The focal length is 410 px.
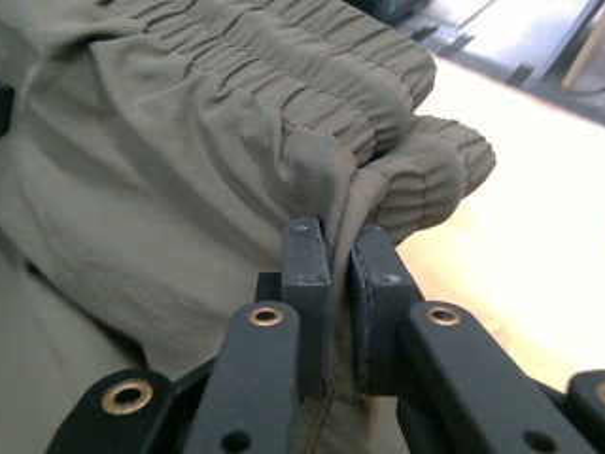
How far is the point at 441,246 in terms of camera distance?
23.1cm

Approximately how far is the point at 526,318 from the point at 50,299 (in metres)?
0.232

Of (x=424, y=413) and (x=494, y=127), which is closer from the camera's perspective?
(x=424, y=413)

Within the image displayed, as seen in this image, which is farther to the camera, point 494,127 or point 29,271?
point 494,127

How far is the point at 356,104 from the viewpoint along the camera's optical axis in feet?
0.470

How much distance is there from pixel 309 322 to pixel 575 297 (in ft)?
0.639

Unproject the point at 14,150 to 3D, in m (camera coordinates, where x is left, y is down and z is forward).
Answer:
(0.115, -0.030, 0.160)

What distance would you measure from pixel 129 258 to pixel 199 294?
0.103 ft

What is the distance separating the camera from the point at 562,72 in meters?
1.404

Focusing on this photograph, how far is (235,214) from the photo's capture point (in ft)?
0.430

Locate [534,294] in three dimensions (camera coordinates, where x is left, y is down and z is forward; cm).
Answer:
(-11.9, 3.5, 21.2)

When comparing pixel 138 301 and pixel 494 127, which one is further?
pixel 494 127

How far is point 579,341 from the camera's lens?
7.76 inches

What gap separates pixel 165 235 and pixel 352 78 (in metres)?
0.087

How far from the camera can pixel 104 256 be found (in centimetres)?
14.9

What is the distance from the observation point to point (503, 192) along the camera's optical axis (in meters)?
0.256

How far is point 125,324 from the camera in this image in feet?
0.525

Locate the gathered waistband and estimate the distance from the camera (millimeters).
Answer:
(275, 114), 123 millimeters
